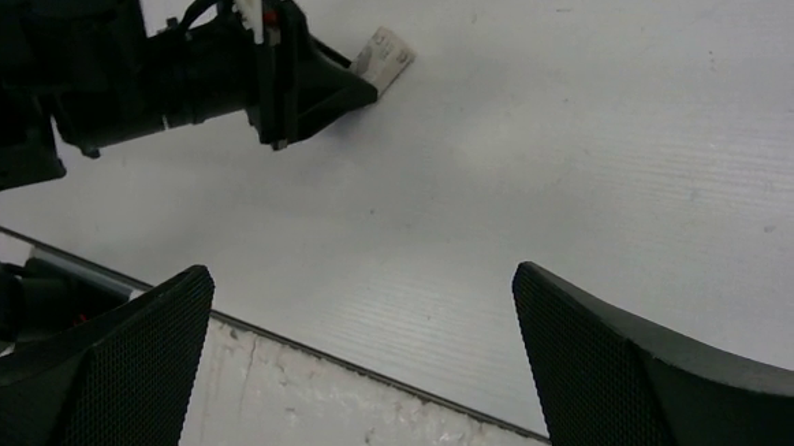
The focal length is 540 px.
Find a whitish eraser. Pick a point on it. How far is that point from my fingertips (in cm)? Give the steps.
Where the fingertips would meet: at (362, 262), depth ≈ 14.9 cm
Whitish eraser: at (386, 55), depth ≈ 40.6 cm
Forward = object depth - fingertip depth = 40.6 - 14.9 = 25.7 cm
Right of the fingertips ≈ 1.5 cm
Down from the fingertips ≈ -12.5 cm
Straight-line distance = √(forward² + right² + down²) = √(25.7² + 1.5² + (-12.5)²) = 28.6 cm
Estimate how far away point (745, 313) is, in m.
0.285
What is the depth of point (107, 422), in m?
0.088
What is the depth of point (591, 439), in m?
0.097
